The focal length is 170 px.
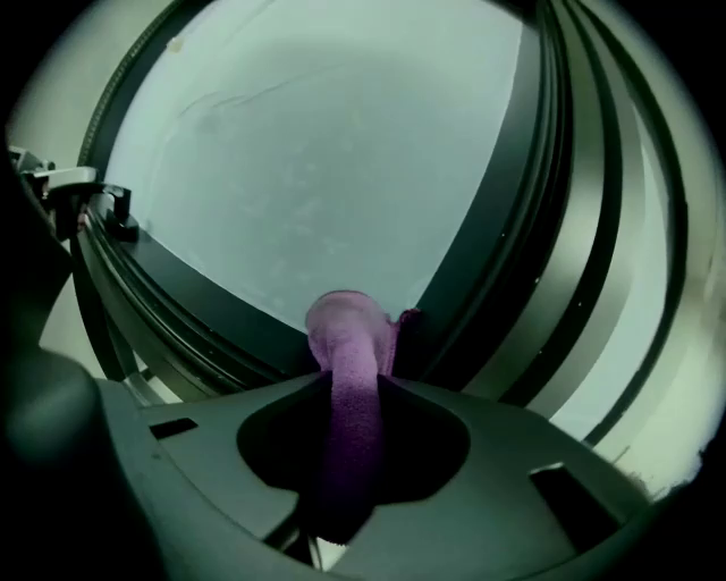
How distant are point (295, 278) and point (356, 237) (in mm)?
65

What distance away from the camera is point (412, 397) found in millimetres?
65

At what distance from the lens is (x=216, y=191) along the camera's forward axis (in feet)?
0.410

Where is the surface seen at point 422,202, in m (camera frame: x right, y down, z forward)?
(0.045, -0.067, 0.120)

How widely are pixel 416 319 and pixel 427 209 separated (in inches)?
3.59

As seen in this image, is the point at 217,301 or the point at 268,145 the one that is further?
the point at 217,301

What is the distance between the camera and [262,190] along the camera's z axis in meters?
0.124

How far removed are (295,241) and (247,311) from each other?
9.1 centimetres

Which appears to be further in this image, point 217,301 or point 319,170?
point 217,301

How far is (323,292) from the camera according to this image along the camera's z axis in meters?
0.147

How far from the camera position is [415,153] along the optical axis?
4.33 inches

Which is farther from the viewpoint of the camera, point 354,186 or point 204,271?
point 204,271

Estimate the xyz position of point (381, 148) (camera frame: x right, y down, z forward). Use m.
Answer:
(0.014, -0.110, 0.111)

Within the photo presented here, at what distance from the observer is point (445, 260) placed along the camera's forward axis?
13.2 centimetres

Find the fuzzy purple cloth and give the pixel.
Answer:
(346, 351)

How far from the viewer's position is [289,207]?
0.417 feet

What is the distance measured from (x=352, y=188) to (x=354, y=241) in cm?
4.1

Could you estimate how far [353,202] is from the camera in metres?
0.123
